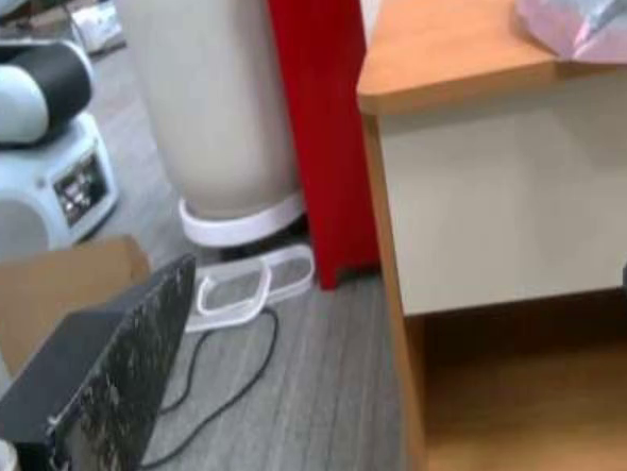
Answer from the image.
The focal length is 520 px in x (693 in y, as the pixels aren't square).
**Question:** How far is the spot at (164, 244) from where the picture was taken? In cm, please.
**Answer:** Approximately 141.8 cm.

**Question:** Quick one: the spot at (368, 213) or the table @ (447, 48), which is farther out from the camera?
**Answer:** The spot at (368, 213) is deeper.

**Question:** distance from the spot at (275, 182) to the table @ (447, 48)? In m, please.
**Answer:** ~0.740 m

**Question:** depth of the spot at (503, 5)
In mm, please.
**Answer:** It's roughly 490 mm from the lens.

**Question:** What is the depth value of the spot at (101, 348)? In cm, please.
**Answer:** The camera is 9.2 cm from the spot at (101, 348).

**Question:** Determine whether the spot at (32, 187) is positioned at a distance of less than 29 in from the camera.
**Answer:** nope

